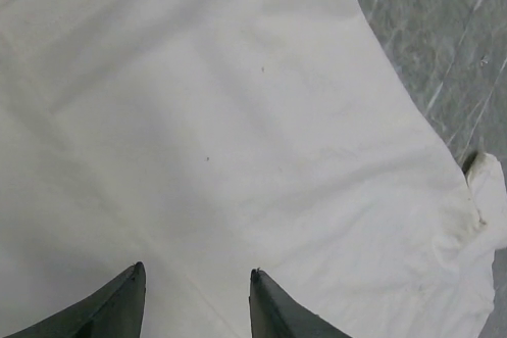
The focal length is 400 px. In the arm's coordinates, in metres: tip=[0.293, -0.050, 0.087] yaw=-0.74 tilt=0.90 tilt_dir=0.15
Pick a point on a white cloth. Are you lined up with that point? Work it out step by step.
White cloth: at (208, 132)
Spot straight below the gripper: (111, 236)
Error right in the image ≈ 0.060 m
Error up in the image ≈ 0.054 m
Image right, in the arm's axes = (cos(yaw), sin(yaw)) = (cos(-0.74), sin(-0.74)) = (0.738, -0.674)
Image up, in the arm's axes = (-sin(yaw), cos(yaw)) = (0.674, 0.738)
Move = error right · image right + error up · image up = 0.060 · (0.738, -0.674) + 0.054 · (0.674, 0.738) = (0.081, -0.001) m
New position = tip + move = (0.293, -0.050) + (0.081, -0.001) = (0.374, -0.051) m
Distance to move = √(0.081² + (-0.001)²) = 0.081 m
Lined up (within 0.02 m)? 0.081 ≥ 0.02, so no
